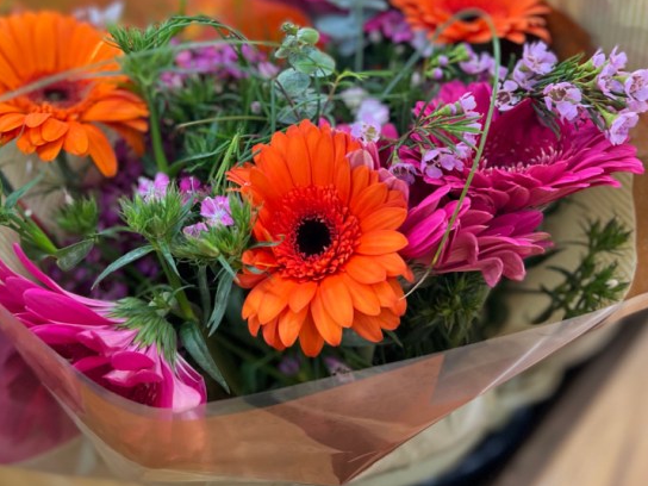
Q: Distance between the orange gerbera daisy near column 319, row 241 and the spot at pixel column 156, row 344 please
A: about 78 mm
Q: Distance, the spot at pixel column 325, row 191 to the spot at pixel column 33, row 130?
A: about 129 mm
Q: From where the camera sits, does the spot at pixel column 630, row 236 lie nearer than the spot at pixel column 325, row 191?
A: no
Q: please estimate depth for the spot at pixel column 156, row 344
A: about 358 mm
